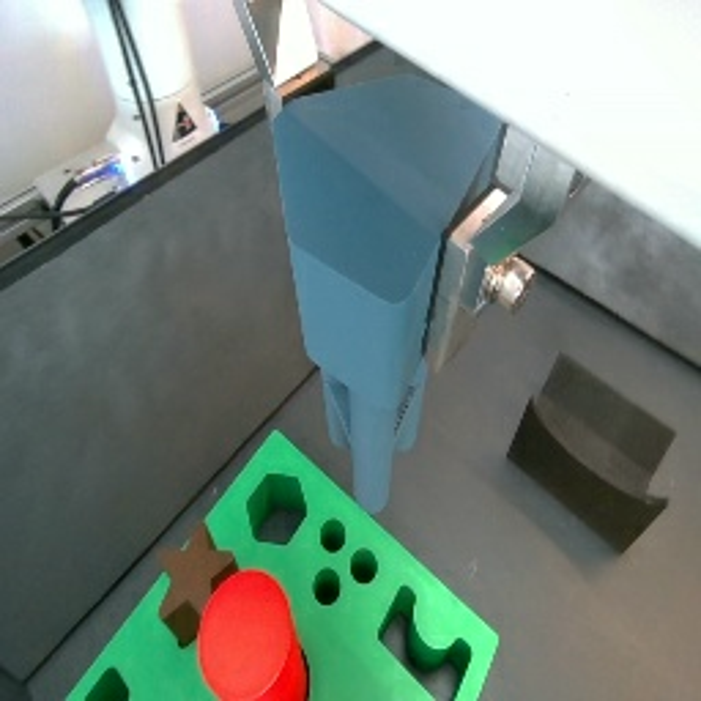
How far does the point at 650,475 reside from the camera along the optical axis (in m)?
0.427

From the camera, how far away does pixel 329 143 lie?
0.136 m

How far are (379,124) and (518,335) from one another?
446mm

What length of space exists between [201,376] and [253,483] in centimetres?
10.5

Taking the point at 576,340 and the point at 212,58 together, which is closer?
the point at 576,340

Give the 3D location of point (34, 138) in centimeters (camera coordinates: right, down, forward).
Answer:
(-51.8, -27.1, 71.3)

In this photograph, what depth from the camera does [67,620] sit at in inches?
14.28

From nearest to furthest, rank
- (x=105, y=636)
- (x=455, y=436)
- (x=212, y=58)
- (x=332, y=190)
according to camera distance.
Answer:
(x=332, y=190) → (x=105, y=636) → (x=455, y=436) → (x=212, y=58)

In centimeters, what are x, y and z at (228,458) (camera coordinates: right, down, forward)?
(-11.8, 8.2, 44.4)

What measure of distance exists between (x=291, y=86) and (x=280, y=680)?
0.212 metres

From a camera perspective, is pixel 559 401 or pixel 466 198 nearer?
pixel 466 198

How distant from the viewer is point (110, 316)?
0.387 metres

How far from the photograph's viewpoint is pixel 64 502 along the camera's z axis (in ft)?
1.193

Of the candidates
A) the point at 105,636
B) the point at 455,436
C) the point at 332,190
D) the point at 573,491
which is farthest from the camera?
the point at 455,436

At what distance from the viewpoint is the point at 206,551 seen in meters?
0.300

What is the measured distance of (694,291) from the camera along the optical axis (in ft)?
1.638

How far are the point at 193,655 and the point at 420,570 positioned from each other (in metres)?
0.178

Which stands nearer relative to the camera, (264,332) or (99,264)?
(99,264)

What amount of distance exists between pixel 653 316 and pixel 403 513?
0.366m

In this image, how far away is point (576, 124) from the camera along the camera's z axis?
0.068 m

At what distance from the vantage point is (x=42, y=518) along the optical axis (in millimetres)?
354

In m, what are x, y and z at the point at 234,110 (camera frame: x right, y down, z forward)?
(-0.214, -0.359, 0.843)

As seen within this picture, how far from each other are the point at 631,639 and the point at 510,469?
0.142m
